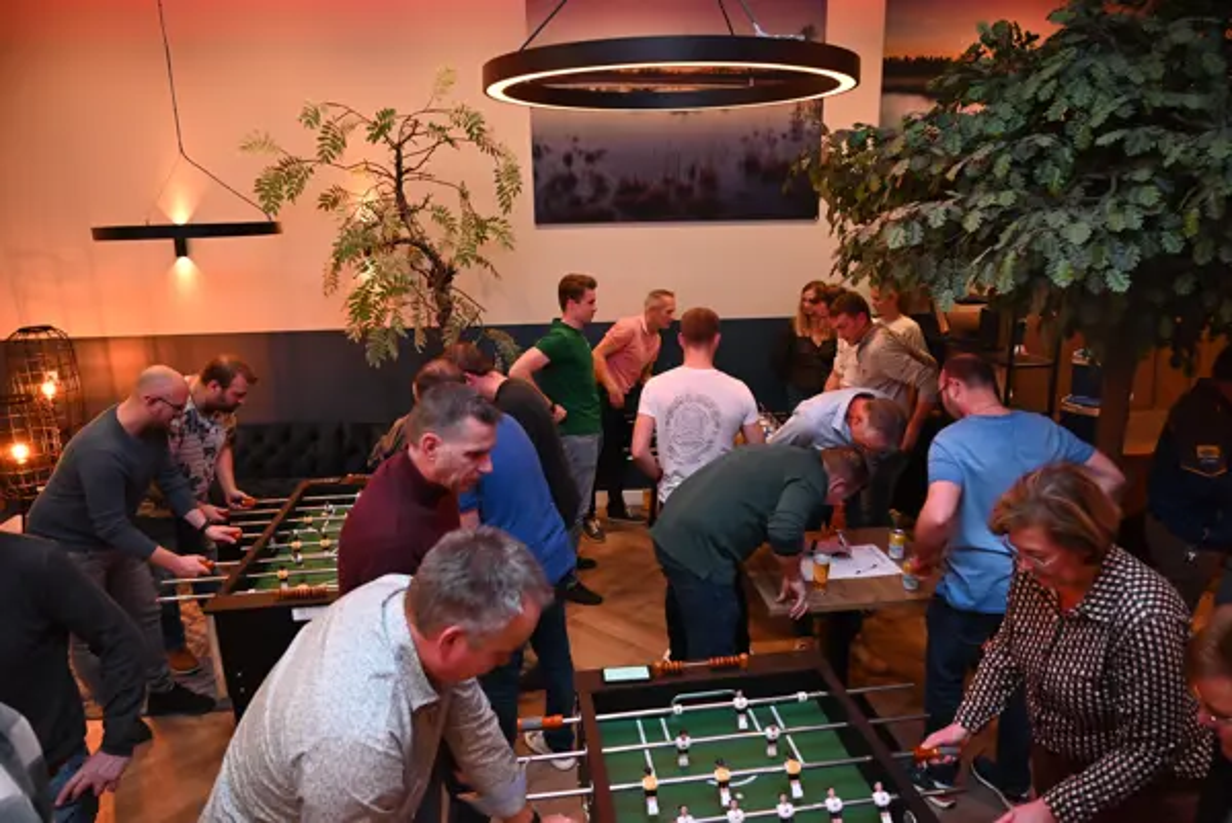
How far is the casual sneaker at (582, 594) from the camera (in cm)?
478.5
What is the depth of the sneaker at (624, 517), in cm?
598.1
